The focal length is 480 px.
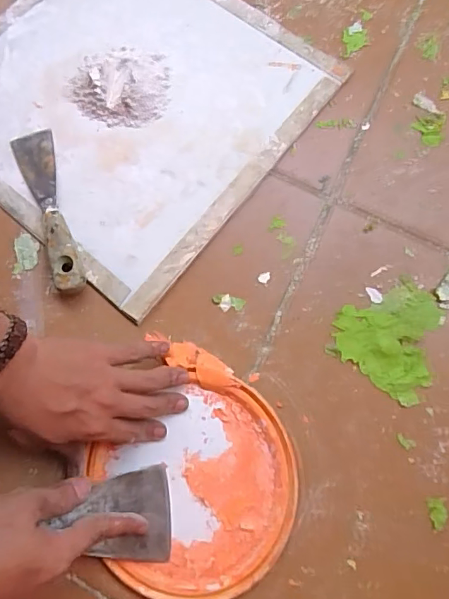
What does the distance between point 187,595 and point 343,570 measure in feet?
0.414

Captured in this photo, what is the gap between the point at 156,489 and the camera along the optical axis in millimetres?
435

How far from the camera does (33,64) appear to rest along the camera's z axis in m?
0.487

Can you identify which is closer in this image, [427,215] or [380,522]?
[380,522]

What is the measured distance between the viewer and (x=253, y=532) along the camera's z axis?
0.439 m

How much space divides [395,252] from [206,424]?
0.244 metres

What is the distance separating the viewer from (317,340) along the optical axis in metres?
0.472

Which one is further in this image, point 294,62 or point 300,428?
point 294,62

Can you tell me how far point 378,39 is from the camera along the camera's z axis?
1.771 ft

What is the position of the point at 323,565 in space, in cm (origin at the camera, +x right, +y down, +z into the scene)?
(7.5, 20.6, 44.3)

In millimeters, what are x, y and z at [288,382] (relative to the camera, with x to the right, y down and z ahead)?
(54, 68, 462)

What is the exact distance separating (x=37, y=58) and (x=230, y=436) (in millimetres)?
442

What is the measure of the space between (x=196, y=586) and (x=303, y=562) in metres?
0.088

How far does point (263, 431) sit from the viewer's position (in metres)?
0.451

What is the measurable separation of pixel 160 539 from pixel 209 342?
16.3 cm

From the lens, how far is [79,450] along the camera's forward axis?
41.8 centimetres

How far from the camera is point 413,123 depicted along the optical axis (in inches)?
20.59

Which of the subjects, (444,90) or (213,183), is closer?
(213,183)

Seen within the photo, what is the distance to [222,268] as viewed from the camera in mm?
475

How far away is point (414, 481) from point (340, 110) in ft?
1.173

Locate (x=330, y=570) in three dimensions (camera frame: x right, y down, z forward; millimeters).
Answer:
(80, 209, 443)
